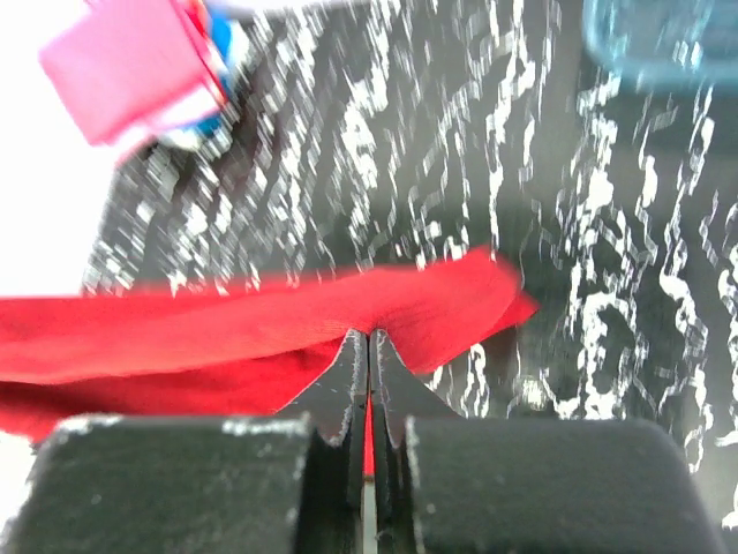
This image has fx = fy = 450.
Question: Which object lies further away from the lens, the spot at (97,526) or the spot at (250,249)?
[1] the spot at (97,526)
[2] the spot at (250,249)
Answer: [2]

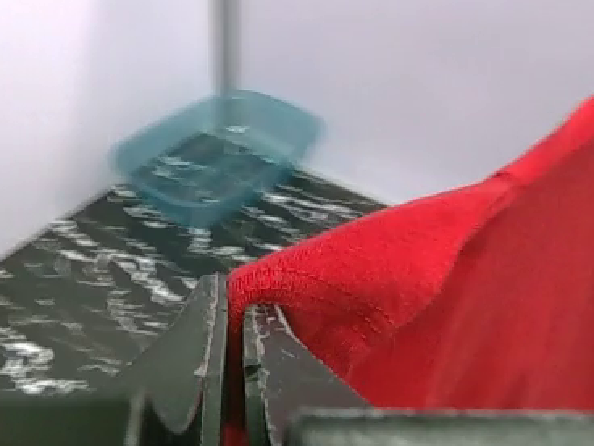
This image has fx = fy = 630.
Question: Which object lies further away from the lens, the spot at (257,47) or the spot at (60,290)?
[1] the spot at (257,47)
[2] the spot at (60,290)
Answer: [1]

